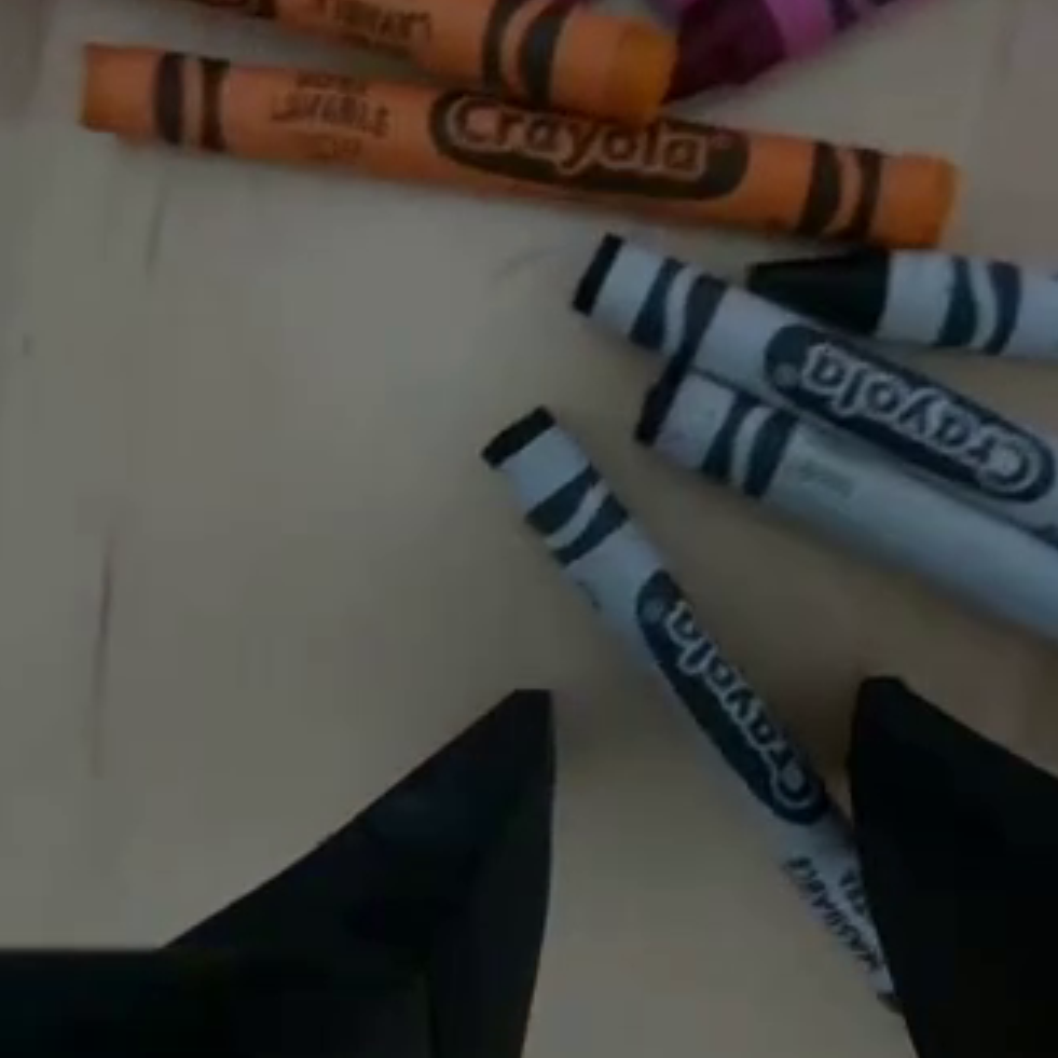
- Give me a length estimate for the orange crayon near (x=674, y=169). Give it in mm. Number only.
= 82
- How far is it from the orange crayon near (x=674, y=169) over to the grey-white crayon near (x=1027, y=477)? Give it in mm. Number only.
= 44
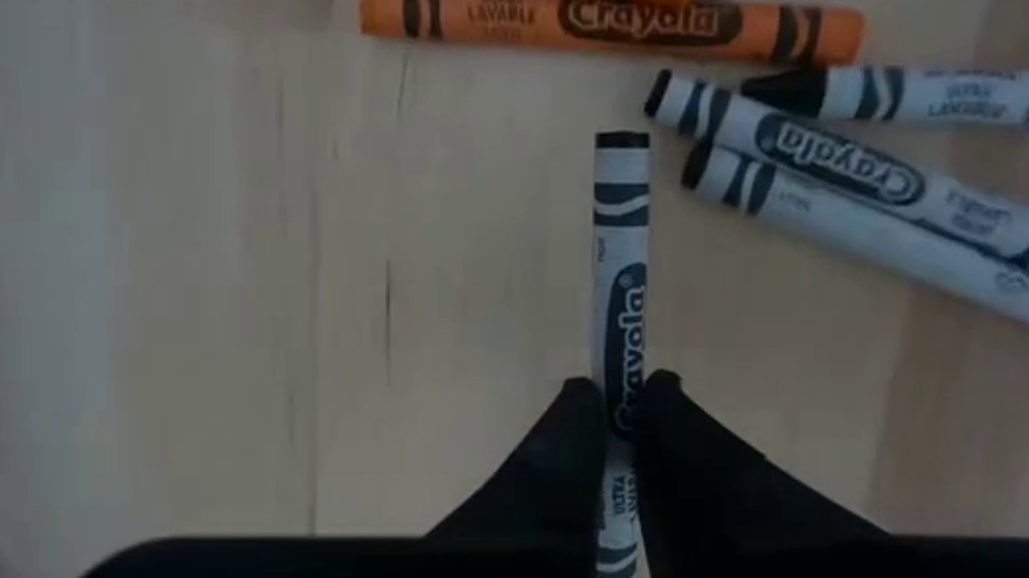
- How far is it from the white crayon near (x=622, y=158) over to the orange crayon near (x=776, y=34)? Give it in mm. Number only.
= 34
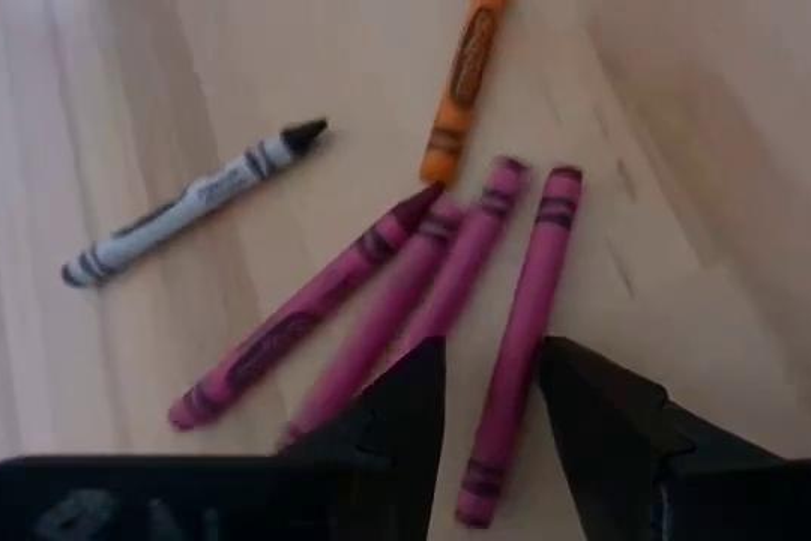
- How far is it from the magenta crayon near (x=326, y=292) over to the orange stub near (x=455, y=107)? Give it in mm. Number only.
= 56
